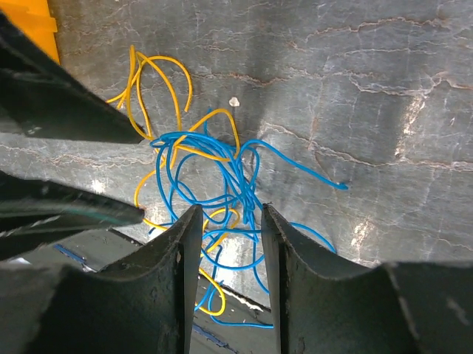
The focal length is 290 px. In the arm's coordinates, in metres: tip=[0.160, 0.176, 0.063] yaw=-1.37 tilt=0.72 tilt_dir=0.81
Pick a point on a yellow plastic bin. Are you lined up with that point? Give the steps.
Yellow plastic bin: pixel (30, 16)
Spot straight below the gripper: (266, 182)
Error right in the picture ≈ -0.176 m
Error up in the picture ≈ 0.111 m
Picture right, in the arm's axes = (cos(yaw), sin(yaw)) = (cos(-1.37), sin(-1.37)) = (0.199, -0.980)
Picture up, in the arm's axes = (-sin(yaw), cos(yaw)) = (0.980, 0.199)
Move = error right × picture right + error up × picture up = -0.176 × (0.199, -0.980) + 0.111 × (0.980, 0.199) = (0.074, 0.195) m
Target = tip + move = (0.160, 0.176) + (0.074, 0.195) = (0.234, 0.371) m
Distance to move = √(0.074² + 0.195²) = 0.209 m
Lined up (within 0.02 m)? 0.209 ≥ 0.02, so no
